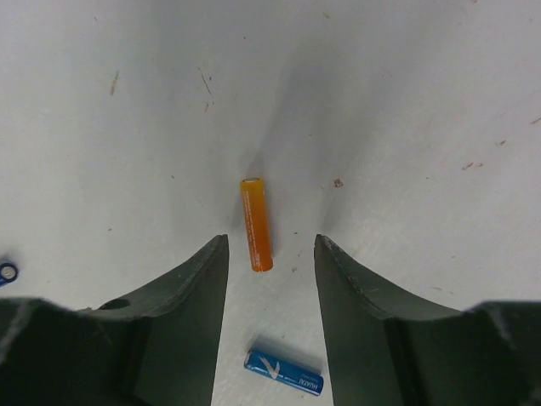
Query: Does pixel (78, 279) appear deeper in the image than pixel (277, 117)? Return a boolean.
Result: true
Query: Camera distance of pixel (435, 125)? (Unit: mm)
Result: ~139 millimeters
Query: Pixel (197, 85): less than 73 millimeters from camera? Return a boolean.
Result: false
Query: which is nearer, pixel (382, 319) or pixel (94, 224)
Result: pixel (382, 319)
